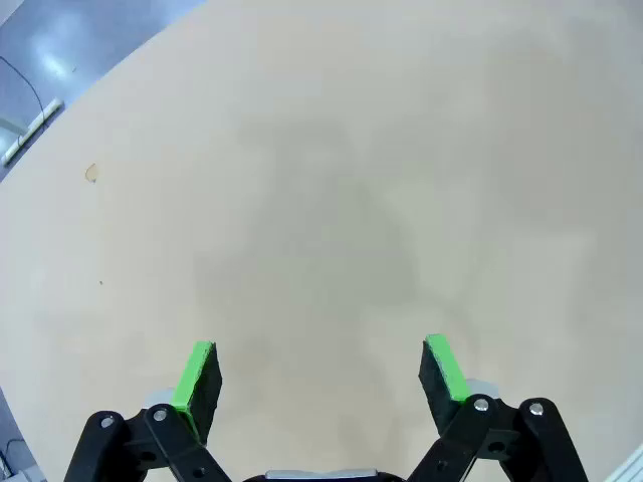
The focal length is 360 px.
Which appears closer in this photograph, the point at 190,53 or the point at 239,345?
the point at 239,345

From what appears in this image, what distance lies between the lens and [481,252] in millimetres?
245

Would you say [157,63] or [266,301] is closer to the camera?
[266,301]

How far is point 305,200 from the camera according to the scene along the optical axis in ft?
0.866

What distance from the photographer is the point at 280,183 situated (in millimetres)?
268

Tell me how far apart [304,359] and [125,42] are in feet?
5.947

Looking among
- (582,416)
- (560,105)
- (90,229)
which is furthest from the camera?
(90,229)

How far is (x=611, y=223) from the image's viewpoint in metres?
0.233

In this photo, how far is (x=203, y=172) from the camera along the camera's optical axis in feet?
0.908

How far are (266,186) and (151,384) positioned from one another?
18.6 cm

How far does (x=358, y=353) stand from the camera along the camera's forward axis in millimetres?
247

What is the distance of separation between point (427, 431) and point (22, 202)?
450 millimetres

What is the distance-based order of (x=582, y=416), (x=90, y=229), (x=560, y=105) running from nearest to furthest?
1. (x=582, y=416)
2. (x=560, y=105)
3. (x=90, y=229)

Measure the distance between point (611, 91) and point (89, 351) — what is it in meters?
0.541

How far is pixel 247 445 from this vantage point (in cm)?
24.7

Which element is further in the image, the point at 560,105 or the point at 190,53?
the point at 190,53

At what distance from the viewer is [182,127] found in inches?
11.21

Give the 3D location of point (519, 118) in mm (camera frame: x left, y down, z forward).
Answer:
(-161, -103, 252)

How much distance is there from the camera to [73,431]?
0.265 meters

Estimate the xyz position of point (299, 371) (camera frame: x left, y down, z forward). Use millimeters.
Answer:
(15, 89, 250)

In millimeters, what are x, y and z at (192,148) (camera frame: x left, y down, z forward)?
(106, -81, 281)

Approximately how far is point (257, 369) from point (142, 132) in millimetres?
227

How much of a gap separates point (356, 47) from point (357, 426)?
299mm
